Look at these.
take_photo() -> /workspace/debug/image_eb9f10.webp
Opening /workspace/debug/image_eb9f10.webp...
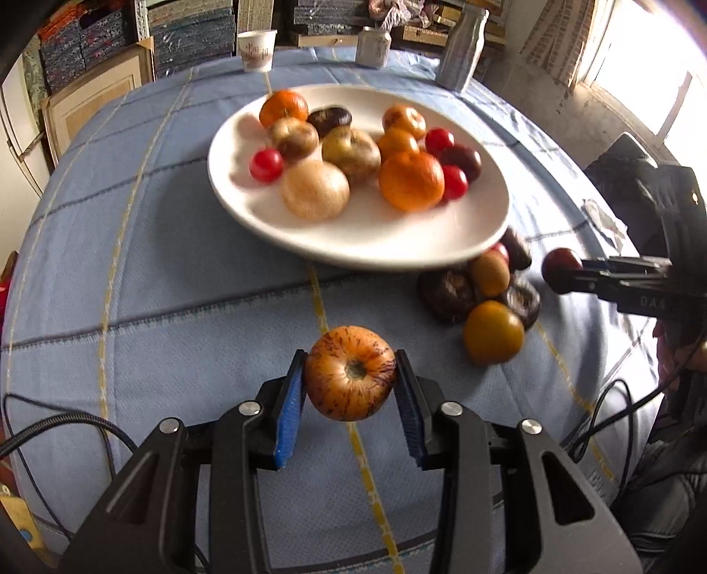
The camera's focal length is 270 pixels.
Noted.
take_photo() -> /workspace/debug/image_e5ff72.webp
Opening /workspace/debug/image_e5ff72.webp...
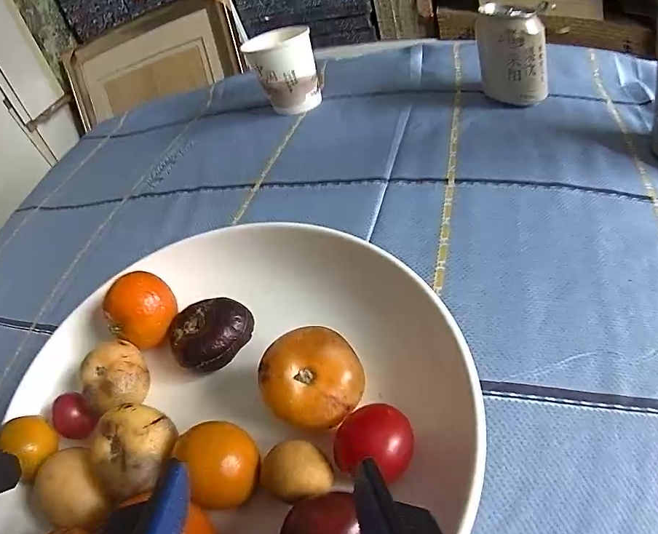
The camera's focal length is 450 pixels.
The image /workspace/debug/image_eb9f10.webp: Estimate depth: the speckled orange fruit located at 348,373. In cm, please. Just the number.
10
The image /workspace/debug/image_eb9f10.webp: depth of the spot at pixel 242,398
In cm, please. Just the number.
13
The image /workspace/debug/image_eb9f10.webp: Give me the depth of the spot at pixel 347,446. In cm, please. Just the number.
13
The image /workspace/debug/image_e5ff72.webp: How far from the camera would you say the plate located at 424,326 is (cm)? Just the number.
20
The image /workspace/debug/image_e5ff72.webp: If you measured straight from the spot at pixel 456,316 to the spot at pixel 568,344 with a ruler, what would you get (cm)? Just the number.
6
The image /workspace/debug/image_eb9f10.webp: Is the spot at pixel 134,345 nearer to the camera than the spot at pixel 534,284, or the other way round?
spot at pixel 134,345
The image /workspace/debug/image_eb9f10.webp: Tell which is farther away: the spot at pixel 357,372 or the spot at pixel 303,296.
spot at pixel 303,296
